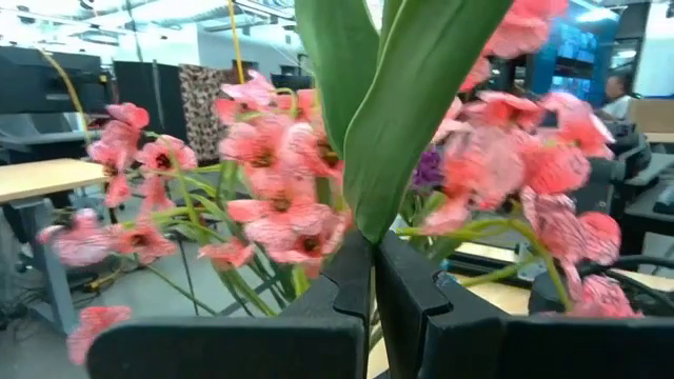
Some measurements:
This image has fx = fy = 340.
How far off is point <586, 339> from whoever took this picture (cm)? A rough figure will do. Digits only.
3
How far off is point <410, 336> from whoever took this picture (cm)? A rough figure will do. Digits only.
7
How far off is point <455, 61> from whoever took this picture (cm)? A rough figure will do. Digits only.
8
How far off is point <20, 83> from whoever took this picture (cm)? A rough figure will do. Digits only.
191
